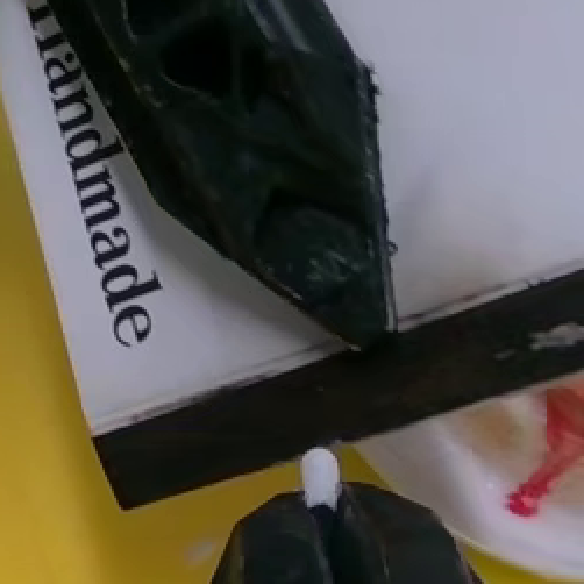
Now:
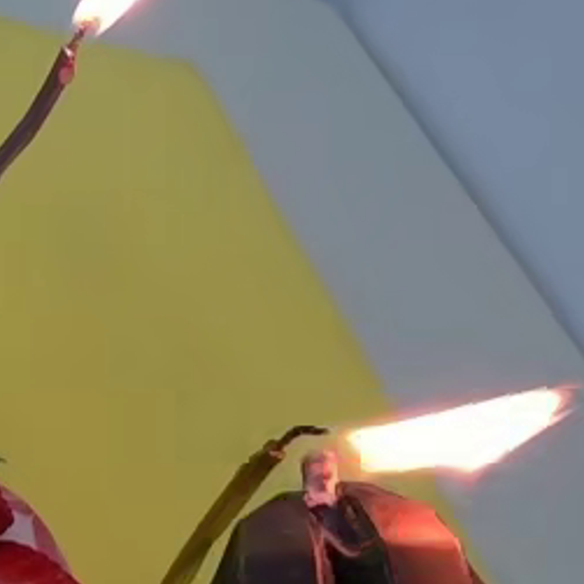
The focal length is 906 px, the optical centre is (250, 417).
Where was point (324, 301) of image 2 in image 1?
out of view
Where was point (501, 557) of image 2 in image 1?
out of view
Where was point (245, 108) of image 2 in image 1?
out of view
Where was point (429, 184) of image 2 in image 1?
out of view
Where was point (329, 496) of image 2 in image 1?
on the gripper
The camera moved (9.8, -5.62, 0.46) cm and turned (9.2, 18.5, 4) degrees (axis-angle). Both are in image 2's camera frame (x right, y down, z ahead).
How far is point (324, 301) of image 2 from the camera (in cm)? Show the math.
Same point in image 1: out of view, so can't triangulate
Depth by eye ≈ 50.0 cm
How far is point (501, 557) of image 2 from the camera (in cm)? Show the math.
Same point in image 1: out of view, so can't triangulate
Depth by eye ≈ 45.8 cm
